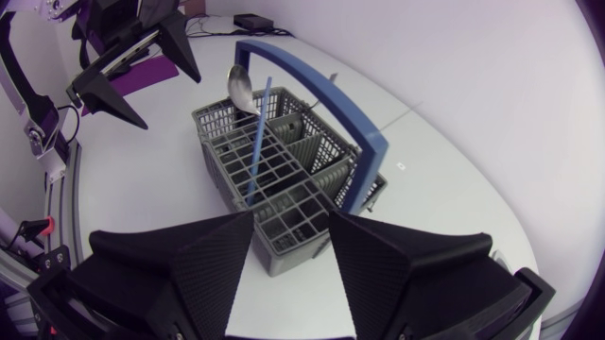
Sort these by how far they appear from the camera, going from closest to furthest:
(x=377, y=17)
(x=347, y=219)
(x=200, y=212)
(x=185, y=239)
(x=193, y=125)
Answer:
(x=185, y=239)
(x=347, y=219)
(x=200, y=212)
(x=193, y=125)
(x=377, y=17)

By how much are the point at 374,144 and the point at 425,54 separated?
23.05 inches

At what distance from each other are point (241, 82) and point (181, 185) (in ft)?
0.65

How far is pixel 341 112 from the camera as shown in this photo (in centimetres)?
13.6

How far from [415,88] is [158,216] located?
0.73m

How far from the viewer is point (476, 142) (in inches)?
18.07

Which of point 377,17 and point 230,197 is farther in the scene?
point 377,17

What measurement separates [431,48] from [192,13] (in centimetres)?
214.8

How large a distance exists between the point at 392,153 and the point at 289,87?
12.45 inches

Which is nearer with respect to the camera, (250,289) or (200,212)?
(250,289)

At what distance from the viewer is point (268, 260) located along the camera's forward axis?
20.0cm

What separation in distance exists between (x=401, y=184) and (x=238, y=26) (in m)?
1.08

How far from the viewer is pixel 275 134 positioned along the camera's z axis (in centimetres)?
25.4

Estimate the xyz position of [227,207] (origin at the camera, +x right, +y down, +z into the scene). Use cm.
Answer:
(-9.7, 7.1, 30.0)

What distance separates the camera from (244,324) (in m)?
0.20

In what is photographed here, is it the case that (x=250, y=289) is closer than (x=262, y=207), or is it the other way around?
(x=262, y=207)

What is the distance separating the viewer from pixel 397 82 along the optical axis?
2.024 feet

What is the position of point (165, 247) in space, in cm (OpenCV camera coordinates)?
(-3.6, 2.5, 4.9)

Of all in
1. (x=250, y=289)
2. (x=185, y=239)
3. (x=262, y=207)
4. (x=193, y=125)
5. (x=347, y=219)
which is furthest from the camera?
(x=193, y=125)

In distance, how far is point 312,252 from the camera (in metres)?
0.23

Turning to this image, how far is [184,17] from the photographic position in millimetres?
180

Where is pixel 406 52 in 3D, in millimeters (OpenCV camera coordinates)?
(349, -333, 543)

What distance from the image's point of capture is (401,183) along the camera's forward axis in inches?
15.18
